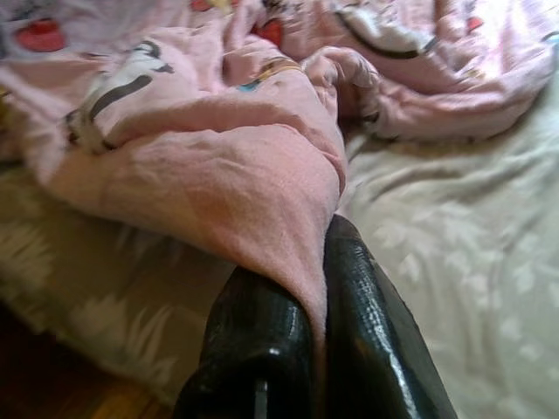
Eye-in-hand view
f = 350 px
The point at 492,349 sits 328 mm from the camera.
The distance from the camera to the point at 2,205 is 378 mm.
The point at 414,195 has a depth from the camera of 430 mm.
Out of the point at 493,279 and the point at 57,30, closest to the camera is the point at 493,279.
